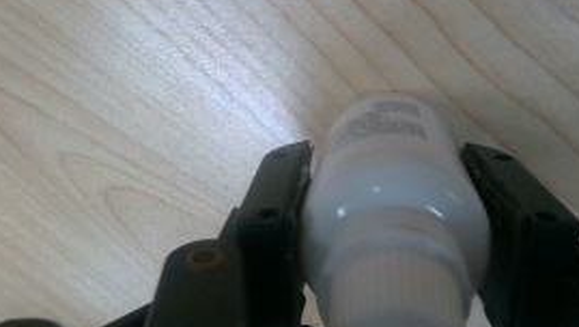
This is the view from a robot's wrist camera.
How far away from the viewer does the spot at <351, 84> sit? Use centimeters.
Roughly 11.4 centimeters.
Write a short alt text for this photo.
A white bottle with a ridged cap sits between black gripper jaws above a pale wood-grain surface.
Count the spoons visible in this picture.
There are no spoons in the picture.
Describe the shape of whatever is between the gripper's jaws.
It is roughly cylindrical, with rounded shoulders that narrow towards one end.
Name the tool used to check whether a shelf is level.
A spirit level
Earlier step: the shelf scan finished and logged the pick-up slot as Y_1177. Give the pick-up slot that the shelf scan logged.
Slot Y_1177
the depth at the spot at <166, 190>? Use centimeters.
Depth: 13.4 centimeters.
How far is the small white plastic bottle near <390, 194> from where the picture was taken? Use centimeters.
Close to 7.1 centimeters.
